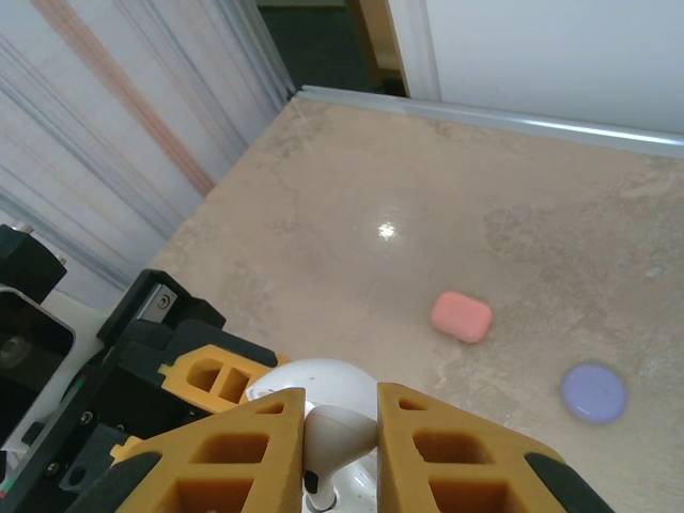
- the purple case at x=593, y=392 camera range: 35.8 cm.
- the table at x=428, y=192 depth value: 56.7 cm.
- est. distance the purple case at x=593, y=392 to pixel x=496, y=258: 17.3 cm.
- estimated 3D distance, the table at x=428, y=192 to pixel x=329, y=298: 19.6 cm.
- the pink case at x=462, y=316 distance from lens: 43.4 cm.
